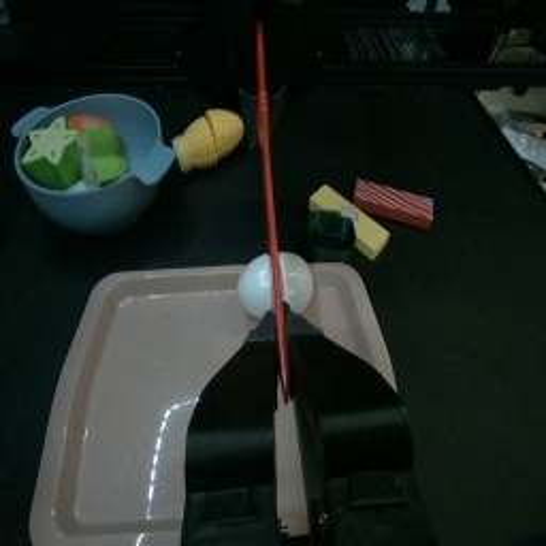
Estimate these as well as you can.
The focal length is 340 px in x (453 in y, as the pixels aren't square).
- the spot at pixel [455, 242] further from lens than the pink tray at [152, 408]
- yes
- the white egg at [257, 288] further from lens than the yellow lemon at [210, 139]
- no
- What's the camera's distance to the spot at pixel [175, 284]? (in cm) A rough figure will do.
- ~28 centimetres
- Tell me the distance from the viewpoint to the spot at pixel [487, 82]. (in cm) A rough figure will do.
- ~52 centimetres
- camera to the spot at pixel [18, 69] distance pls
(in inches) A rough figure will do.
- ~19 inches
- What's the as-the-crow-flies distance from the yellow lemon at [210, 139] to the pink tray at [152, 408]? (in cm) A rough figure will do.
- ~23 centimetres
